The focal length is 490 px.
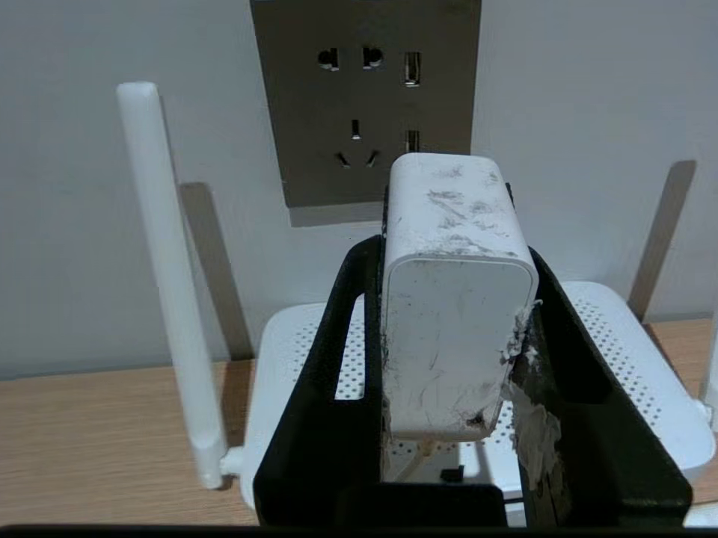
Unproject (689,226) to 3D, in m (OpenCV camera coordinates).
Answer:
(0.190, -0.024, 0.262)

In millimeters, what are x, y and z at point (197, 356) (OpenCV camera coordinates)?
(-66, 36, 205)

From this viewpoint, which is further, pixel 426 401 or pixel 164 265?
pixel 164 265

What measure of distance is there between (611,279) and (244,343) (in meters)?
0.22

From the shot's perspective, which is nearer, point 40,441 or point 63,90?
point 63,90

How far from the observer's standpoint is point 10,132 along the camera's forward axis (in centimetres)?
22.8

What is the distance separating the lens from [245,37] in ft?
0.66

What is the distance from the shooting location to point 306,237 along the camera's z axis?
0.26m

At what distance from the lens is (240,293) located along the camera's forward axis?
27.5cm

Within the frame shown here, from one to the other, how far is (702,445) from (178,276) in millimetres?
232

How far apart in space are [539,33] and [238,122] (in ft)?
0.45

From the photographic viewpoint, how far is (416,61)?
19.3cm

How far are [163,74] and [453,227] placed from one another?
17.1 centimetres

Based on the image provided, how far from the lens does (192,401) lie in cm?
21.6

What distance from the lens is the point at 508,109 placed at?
0.22m

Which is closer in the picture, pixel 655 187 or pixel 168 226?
pixel 168 226

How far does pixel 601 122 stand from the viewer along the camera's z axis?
224 mm
